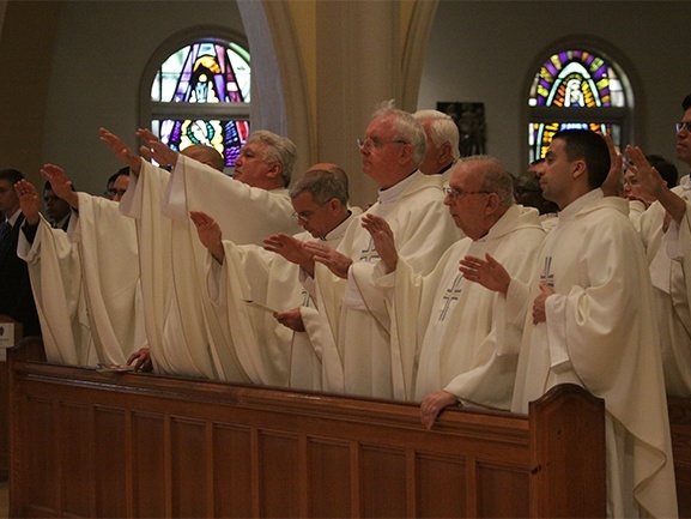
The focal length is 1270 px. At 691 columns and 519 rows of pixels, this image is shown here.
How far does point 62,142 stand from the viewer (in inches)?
539

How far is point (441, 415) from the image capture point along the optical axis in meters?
4.18

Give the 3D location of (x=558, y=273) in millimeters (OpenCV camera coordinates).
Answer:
(710, 48, 4223)

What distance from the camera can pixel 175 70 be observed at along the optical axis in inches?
568

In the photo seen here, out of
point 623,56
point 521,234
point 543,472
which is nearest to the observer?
point 543,472

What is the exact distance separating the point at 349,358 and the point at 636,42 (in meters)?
10.8

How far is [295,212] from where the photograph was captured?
6166mm

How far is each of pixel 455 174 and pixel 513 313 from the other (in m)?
0.58

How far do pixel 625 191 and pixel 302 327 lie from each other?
1.81 meters

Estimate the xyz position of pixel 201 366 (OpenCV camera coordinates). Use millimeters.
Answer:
(-650, 482, 5720)

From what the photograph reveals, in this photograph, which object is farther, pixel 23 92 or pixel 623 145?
pixel 623 145

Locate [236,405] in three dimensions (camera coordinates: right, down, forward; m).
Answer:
(-0.44, 0.59, 5.07)

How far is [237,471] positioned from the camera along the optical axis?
505 centimetres

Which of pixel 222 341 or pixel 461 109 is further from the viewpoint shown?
pixel 461 109

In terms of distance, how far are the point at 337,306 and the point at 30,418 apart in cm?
197

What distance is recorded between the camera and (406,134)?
5.26 meters

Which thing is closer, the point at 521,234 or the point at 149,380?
the point at 521,234

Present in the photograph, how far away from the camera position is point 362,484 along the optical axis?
449 centimetres

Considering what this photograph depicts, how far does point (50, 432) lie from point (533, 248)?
279cm

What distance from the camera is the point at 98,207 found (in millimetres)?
6666

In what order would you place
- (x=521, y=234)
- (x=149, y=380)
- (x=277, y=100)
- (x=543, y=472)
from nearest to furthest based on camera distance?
(x=543, y=472), (x=521, y=234), (x=149, y=380), (x=277, y=100)

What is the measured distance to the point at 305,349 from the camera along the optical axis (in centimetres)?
554

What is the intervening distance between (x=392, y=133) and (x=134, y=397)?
1.65 metres
